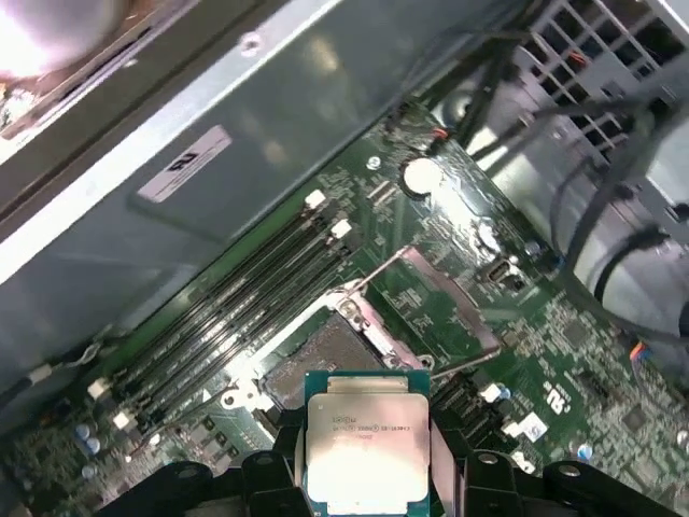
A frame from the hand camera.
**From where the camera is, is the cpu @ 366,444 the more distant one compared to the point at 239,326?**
no

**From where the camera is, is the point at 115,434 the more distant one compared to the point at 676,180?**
yes

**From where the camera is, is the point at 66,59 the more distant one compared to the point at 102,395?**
yes

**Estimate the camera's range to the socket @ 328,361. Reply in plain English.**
The camera's distance to the socket @ 328,361 comes out to 233 millimeters.

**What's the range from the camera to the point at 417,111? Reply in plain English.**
The point at 417,111 lies at roughly 245 millimeters from the camera.

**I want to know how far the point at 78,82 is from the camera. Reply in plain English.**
The depth at the point at 78,82 is 262 millimeters.

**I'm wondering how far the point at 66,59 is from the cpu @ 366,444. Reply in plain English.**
The segment joining the cpu @ 366,444 and the point at 66,59 has a length of 284 millimeters.

